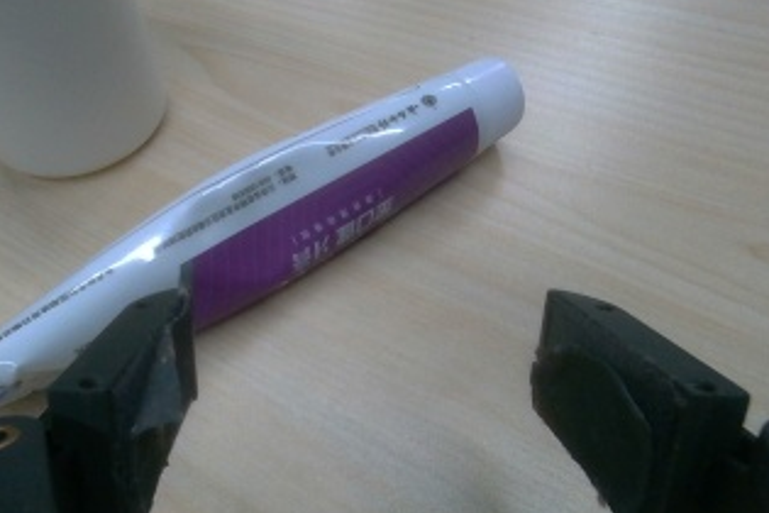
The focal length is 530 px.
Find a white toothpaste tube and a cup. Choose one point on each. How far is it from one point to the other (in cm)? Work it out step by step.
White toothpaste tube: pixel (294, 203), depth ≈ 15.0 cm
Cup: pixel (37, 59), depth ≈ 16.0 cm
Gap in the image plane ≈ 9.0 cm
Depth gap = 16.0 - 15.0 = 1.0 cm
Total distance = sqrt(gap in the image plane^2 + depth gap^2) = sqrt(9.0^2 + 1.0^2) = 9.1 cm
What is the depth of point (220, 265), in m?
0.143
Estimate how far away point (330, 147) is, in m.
0.153
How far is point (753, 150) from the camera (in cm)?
18.1
